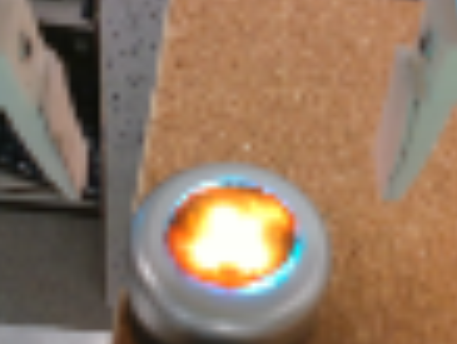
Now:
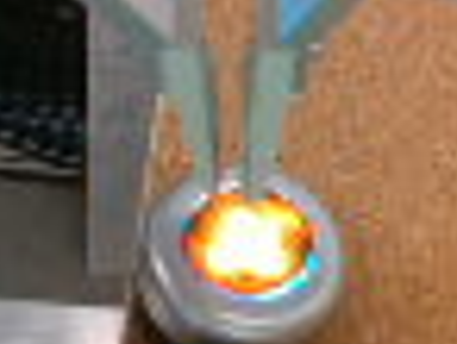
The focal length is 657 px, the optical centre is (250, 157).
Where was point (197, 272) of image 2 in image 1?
[179, 266]
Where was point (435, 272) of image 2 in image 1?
[430, 270]
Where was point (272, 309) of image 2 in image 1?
[255, 303]
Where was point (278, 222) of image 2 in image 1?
[263, 216]
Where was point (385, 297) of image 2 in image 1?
[378, 296]
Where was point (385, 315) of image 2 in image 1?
[378, 314]
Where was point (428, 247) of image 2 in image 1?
[422, 246]
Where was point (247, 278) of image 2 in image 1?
[229, 272]
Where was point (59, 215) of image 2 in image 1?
[77, 246]
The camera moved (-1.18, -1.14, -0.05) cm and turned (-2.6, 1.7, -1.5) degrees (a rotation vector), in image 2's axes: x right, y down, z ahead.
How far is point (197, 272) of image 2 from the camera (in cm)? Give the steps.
Same point in image 1: (179, 266)
Lens distortion: small
With the camera's turn undone = (179, 266) rotated by (2.6, -1.7, 1.5) degrees = (157, 234)
Parallax in x = 157 - 197 = -40 px
Pixels from centre = 157 - 250 = -93 px
Depth = (focal length * move right - pixels from centre * move ahead) / parallax = (657 * (-1.18) - (-93) * (-0.05)) / (-40) = (-775.26 - 4.65) / (-40) = -779.91 / (-40) = 19.5 cm
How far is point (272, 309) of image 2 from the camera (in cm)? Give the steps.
Same point in image 1: (255, 303)
Lens distortion: small
With the camera's turn undone = (255, 303) rotated by (2.6, -1.7, 1.5) degrees = (232, 272)
Parallax in x = 232 - 272 = -40 px
Pixels from centre = 232 - 250 = -18 px
Depth = (focal length * move right - pixels from centre * move ahead) / parallax = (657 * (-1.18) - (-18) * (-0.05)) / (-40) = (-775.26 - 0.9) / (-40) = -776.16 / (-40) = 19.4 cm
